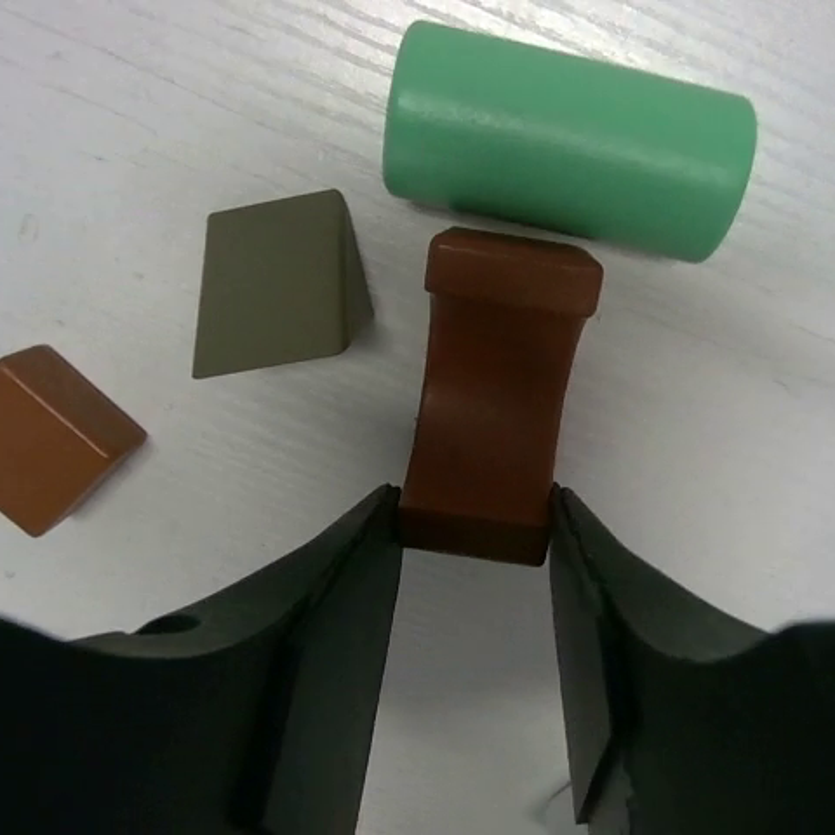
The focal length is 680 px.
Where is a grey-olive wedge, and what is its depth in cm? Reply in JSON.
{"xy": [279, 282], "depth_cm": 12.9}
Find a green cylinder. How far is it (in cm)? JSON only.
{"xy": [569, 140], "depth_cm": 10.8}
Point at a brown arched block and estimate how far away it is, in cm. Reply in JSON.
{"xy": [496, 400], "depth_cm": 13.4}
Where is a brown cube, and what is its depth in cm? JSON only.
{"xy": [39, 435], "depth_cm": 14.0}
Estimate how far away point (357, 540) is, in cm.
10.9
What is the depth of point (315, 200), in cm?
13.7
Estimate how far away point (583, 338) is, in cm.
14.8
